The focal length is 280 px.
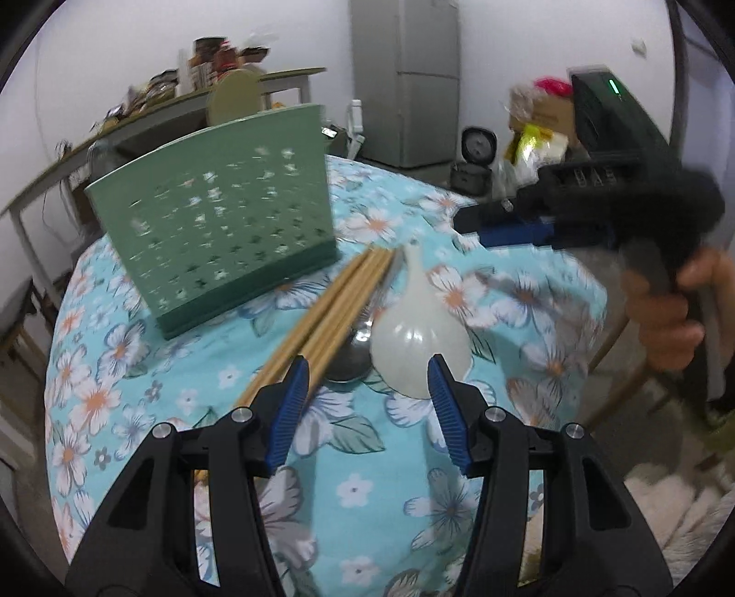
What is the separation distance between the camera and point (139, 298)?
22.7cm

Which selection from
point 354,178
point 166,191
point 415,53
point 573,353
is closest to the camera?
point 166,191

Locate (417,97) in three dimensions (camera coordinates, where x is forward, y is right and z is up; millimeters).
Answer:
(1652, 348, 1398)

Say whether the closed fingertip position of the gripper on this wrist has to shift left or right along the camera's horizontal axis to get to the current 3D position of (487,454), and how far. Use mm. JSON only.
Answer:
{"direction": "right", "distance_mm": 33}

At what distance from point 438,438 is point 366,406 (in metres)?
0.044

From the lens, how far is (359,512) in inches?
3.99

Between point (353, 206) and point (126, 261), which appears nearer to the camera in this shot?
point (126, 261)

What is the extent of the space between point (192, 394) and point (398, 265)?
195 millimetres

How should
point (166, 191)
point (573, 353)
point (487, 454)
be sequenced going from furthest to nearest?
point (573, 353)
point (166, 191)
point (487, 454)

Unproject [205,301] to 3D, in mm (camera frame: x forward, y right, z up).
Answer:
(204, -134, -8)

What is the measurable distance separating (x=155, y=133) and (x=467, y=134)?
77.46 inches

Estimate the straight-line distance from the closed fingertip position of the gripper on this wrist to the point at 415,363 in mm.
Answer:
41

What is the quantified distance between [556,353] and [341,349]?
6.06 inches

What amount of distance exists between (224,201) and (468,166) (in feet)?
5.888

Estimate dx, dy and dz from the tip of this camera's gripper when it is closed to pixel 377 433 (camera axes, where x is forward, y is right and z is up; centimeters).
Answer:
(0.6, 0.5, -4.0)

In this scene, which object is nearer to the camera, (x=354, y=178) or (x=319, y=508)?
(x=319, y=508)

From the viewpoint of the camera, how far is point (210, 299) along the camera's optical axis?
20.7cm

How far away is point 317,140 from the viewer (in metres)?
0.191

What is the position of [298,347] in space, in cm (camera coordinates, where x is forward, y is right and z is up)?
(17.6, -4.5, -3.6)

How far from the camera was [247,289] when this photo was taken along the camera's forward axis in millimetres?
222

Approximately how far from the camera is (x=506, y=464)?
55mm

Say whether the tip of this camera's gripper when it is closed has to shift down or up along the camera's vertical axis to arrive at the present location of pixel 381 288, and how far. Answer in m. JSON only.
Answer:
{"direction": "up", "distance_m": 0.038}

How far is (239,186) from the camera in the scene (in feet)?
0.576

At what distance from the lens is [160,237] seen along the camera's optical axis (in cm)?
15.7

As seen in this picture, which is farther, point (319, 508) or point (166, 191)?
point (166, 191)

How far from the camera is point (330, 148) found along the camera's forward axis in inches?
68.77

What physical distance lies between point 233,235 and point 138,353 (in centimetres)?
13.3
